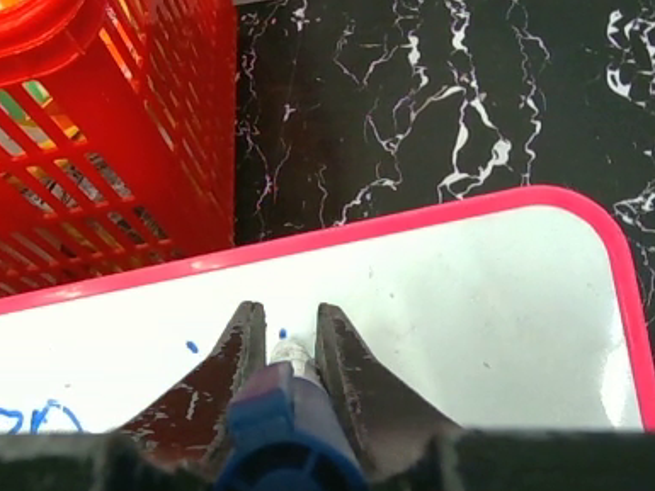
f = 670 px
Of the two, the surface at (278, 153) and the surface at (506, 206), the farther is the surface at (278, 153).
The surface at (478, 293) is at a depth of 19.7 centimeters.
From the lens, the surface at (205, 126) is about 40.5 centimeters away.
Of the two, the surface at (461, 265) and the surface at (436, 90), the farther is the surface at (436, 90).
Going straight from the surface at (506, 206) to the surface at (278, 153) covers 30.6 centimeters.
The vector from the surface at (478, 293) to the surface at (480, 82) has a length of 30.5 centimeters.
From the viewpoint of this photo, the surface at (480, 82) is 46.7 centimeters away.
